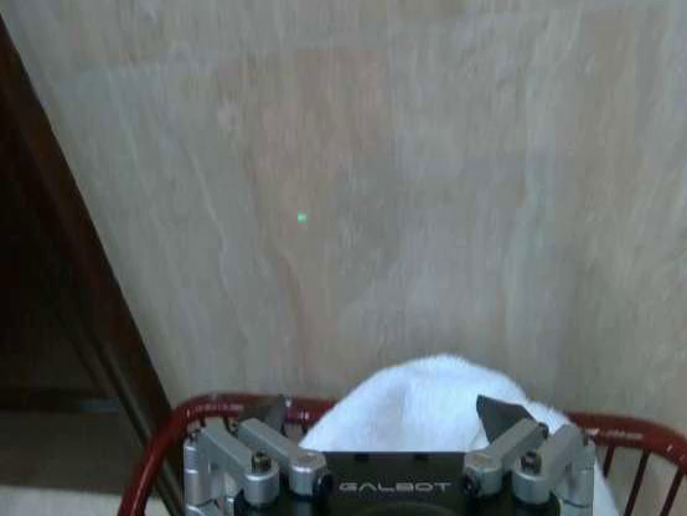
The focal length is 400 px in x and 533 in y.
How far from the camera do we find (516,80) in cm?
20.4

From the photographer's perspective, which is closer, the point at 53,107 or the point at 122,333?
the point at 53,107

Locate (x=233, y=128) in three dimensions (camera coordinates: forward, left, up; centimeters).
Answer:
(25.9, 6.9, 6.1)

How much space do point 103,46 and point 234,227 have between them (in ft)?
0.373

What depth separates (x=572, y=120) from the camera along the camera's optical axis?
20.7cm

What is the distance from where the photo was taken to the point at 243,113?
252 mm

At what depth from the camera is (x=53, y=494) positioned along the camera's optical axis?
787 mm

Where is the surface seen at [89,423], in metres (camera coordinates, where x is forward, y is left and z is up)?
(0.672, 0.417, -0.205)

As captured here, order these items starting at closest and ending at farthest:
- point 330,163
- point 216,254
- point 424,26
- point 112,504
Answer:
1. point 424,26
2. point 330,163
3. point 216,254
4. point 112,504

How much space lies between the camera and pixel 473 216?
24.1cm

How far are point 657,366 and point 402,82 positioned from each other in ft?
0.712

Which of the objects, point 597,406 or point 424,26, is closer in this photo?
point 424,26

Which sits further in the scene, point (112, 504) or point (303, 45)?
point (112, 504)

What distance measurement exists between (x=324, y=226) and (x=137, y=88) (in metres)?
0.136

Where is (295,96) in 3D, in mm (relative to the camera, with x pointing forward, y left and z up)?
(239, 28, 70)

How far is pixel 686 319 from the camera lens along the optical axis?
23.6 cm

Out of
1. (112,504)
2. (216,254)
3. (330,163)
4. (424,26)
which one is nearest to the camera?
(424,26)

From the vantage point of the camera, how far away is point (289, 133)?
0.818 ft

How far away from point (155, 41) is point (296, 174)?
101 millimetres

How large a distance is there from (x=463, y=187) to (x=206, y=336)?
0.762 feet

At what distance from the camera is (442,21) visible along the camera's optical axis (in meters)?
0.201

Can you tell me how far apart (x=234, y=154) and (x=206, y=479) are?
0.161 metres

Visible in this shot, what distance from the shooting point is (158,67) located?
0.255 m
